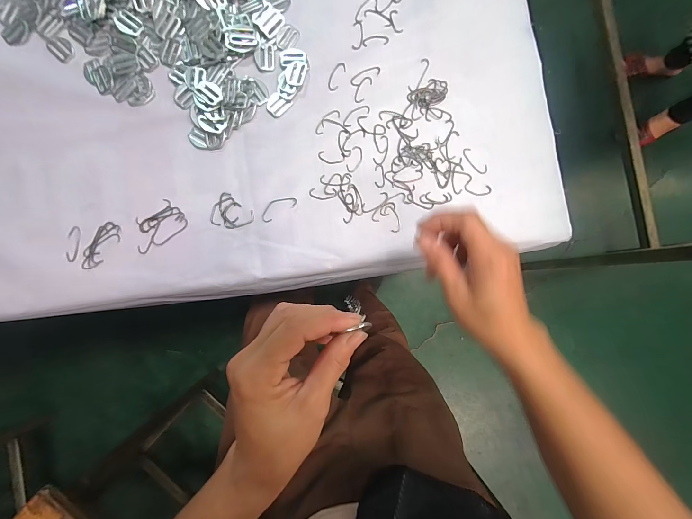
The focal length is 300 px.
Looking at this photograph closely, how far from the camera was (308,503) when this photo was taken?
0.35 meters

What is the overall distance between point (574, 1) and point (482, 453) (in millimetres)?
1727

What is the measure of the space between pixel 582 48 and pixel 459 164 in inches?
51.90

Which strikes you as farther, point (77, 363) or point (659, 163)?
point (659, 163)

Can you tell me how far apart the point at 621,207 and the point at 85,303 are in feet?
5.16

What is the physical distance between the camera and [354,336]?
194mm

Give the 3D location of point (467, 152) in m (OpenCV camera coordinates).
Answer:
(0.150, -0.132, 0.368)

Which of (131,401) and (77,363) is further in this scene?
(77,363)

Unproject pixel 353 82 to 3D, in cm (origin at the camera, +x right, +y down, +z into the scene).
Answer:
(1.0, -22.0, 37.0)

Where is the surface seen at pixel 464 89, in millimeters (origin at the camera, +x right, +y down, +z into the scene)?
(149, -212, 373)

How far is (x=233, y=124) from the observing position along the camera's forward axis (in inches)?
14.07

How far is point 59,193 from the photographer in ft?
1.16

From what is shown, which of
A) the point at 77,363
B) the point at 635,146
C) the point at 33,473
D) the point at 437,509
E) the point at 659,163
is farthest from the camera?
the point at 659,163

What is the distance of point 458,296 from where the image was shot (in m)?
0.23

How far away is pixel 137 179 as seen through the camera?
1.144ft

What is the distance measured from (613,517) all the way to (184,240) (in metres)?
0.46

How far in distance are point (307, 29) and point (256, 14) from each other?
62mm

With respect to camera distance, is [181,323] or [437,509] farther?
[181,323]

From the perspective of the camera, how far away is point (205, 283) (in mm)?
351

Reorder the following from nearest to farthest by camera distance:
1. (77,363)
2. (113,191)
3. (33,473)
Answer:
(113,191)
(33,473)
(77,363)

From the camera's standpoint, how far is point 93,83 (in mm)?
354

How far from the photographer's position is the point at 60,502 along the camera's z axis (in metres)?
0.47

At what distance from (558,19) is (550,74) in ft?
0.62
